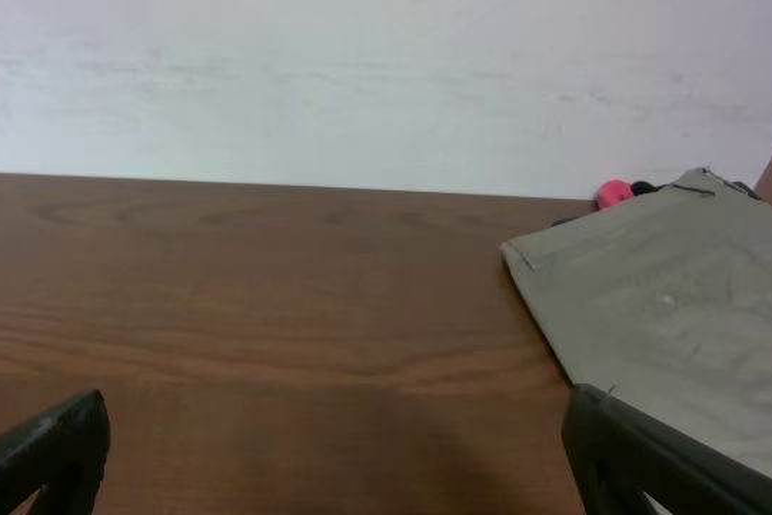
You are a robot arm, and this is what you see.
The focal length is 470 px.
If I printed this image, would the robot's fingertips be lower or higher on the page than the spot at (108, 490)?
Higher
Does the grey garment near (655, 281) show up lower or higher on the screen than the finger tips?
Higher
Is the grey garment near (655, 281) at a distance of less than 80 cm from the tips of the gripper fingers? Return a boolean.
True
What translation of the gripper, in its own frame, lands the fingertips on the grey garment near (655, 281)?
27.0 cm right / 10.9 cm down / 27.3 cm forward
